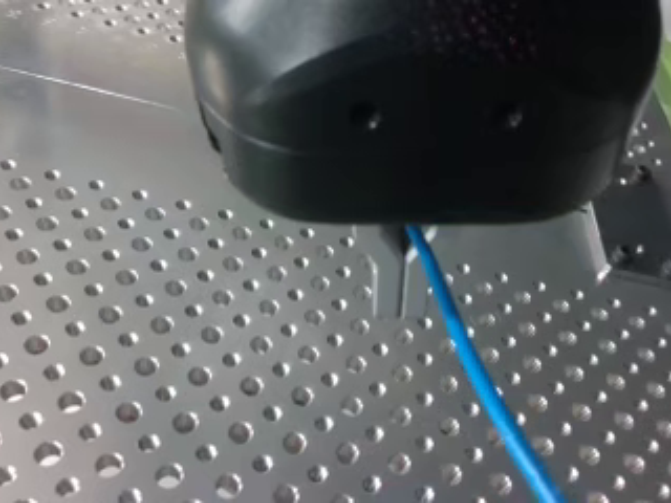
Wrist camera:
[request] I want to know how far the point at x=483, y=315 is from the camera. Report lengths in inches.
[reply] approx. 11.7 in
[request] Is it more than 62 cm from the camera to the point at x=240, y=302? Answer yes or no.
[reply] no
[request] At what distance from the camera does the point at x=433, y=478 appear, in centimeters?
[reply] approx. 23.4 cm
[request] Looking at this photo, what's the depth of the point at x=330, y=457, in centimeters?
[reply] approx. 23.2 cm
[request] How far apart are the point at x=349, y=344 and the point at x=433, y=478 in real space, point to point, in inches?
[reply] approx. 2.5 in
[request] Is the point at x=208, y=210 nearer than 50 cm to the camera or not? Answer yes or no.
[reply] yes
